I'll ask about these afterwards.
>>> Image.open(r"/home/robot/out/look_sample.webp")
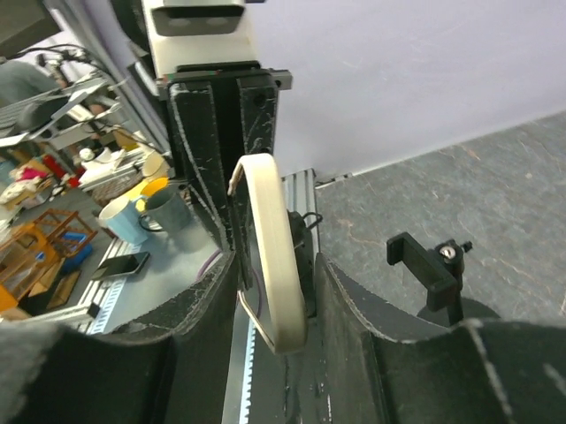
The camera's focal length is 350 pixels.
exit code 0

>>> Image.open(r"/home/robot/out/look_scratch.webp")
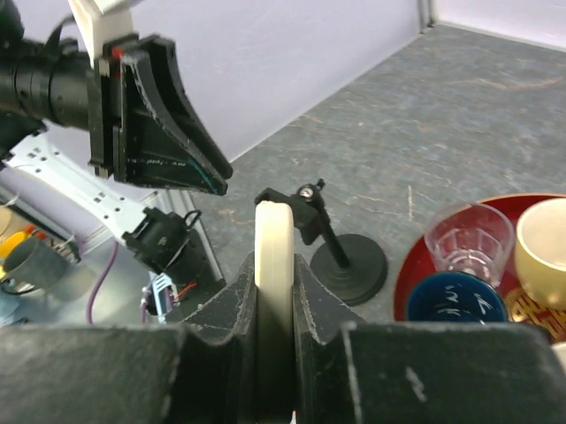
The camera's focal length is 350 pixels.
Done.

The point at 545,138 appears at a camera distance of 500 mm.
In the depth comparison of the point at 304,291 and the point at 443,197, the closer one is the point at 304,291.
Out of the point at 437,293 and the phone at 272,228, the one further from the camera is the point at 437,293.
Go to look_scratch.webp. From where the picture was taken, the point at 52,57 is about 247 mm away.
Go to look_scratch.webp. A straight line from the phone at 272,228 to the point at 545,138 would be 565 mm long.
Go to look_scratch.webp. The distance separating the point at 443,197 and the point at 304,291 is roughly 472 mm.
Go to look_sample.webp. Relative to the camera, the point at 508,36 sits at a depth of 644 mm.
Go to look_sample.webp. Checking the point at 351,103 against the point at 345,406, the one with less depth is the point at 345,406.
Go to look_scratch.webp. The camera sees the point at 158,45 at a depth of 261 mm.
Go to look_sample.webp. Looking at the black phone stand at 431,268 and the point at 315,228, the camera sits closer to the black phone stand at 431,268.
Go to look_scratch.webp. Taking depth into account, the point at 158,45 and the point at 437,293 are 351 mm apart.
